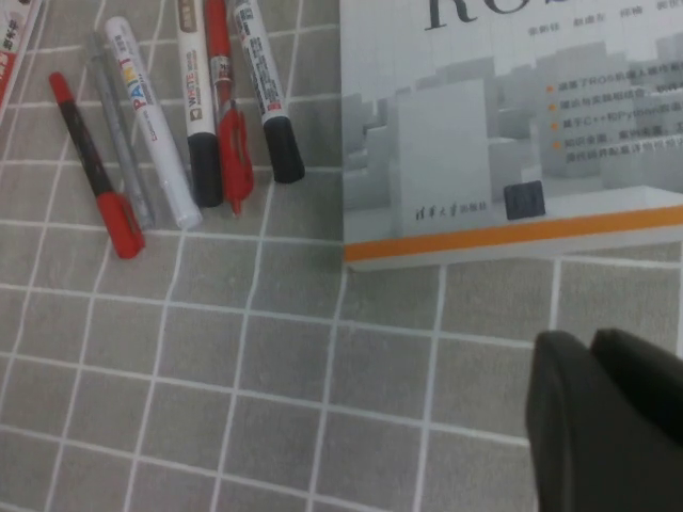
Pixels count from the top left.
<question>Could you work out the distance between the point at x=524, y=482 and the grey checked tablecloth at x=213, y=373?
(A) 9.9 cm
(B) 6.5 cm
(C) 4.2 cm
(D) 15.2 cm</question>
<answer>D</answer>
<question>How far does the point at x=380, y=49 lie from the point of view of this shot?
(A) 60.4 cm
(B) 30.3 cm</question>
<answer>B</answer>
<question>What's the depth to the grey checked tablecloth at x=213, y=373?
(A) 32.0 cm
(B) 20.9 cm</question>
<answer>A</answer>
